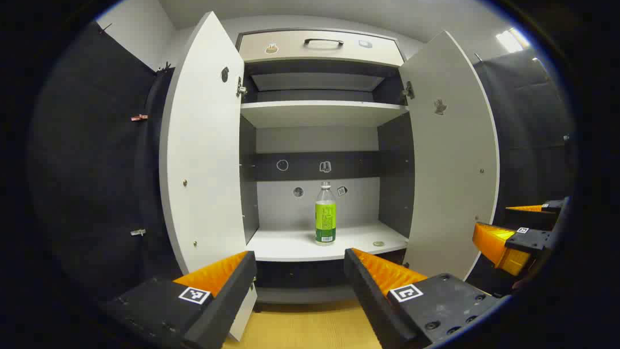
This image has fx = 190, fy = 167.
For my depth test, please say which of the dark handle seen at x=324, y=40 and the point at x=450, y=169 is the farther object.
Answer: dark handle seen at x=324, y=40
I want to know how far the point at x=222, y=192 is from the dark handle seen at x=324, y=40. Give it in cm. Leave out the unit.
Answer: 56.4
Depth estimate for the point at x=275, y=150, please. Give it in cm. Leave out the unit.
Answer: 68.9
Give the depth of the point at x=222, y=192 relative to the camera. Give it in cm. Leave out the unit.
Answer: 31.4
